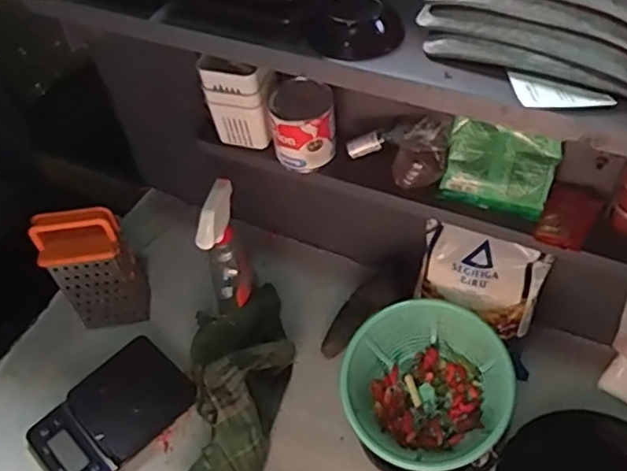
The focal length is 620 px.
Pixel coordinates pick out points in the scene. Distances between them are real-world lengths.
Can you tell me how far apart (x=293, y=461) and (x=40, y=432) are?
1.094ft

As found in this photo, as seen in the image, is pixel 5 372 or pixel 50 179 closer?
pixel 5 372

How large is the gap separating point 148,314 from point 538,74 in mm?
702

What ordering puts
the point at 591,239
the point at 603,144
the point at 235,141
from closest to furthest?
1. the point at 603,144
2. the point at 591,239
3. the point at 235,141

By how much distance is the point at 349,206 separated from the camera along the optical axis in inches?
40.44

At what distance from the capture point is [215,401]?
2.477 feet

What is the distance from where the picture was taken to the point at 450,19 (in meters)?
0.399

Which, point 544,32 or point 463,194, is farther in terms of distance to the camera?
point 463,194

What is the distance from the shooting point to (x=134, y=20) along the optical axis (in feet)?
1.546

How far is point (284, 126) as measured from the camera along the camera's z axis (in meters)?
0.677

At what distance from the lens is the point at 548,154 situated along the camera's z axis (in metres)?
0.643

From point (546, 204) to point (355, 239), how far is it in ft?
1.464

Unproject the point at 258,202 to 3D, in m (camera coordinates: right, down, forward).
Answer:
(-0.090, -0.055, 1.015)

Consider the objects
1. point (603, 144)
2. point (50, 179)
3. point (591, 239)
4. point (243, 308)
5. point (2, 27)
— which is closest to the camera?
point (603, 144)

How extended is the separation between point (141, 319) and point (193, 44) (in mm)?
554

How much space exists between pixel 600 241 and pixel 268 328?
1.453 ft

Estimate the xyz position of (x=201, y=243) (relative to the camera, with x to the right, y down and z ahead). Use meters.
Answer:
(-0.136, 0.010, 0.748)

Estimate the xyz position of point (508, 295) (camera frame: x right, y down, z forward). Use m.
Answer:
(0.239, 0.074, 0.757)

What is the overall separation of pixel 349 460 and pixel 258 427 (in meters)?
0.121

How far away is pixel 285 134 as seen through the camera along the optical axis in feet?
2.249

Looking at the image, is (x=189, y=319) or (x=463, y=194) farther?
(x=189, y=319)

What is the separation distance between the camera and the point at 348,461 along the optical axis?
759 mm

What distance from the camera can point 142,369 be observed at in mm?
840
